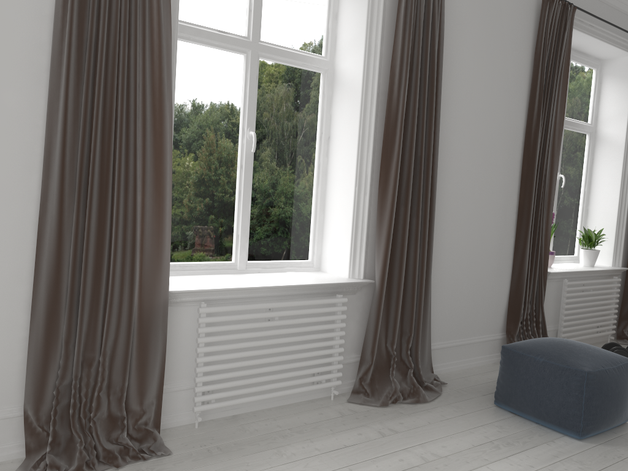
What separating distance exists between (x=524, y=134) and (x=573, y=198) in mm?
1494

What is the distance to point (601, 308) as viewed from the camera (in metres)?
4.73

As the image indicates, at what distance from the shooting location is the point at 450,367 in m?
3.77

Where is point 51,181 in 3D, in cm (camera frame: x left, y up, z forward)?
(104, 22, 216)

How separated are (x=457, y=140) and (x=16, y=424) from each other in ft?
9.63

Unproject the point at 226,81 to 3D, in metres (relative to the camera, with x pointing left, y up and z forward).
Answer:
(0.48, 0.85, 3.00)

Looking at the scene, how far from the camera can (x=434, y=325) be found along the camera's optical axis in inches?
144

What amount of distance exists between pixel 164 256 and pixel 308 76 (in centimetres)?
153

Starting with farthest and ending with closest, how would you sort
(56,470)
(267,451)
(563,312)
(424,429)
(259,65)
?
(563,312), (259,65), (424,429), (267,451), (56,470)

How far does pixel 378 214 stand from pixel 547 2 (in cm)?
215

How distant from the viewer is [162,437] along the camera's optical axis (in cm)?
250

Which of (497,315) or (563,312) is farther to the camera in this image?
(563,312)

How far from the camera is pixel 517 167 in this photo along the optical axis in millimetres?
4021

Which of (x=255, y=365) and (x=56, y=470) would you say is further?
(x=255, y=365)

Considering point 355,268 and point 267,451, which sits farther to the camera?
point 355,268

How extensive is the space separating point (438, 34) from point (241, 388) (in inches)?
92.0

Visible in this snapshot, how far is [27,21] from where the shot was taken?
6.93 ft

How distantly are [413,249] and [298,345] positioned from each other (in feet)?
2.98

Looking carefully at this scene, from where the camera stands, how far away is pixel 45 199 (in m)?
2.17

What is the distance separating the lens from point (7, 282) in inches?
85.1

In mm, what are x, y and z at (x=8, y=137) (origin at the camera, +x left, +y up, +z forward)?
(1188, 381, 2117)

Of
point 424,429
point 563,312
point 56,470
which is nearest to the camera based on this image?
point 56,470

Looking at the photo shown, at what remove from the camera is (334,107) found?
335 cm
